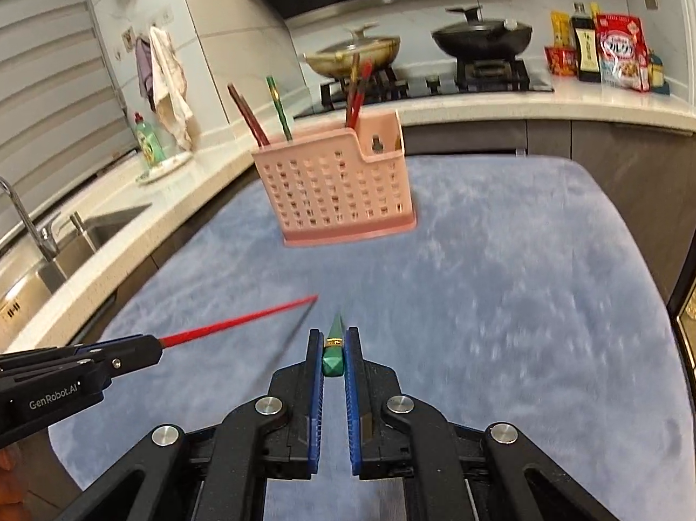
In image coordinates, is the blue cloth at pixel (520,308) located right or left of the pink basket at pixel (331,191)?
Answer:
Right.
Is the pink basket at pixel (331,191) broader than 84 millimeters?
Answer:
Yes.
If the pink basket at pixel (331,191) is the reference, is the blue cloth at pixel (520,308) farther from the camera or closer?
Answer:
Closer.
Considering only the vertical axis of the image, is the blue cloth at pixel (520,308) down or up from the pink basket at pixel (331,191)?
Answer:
Down.
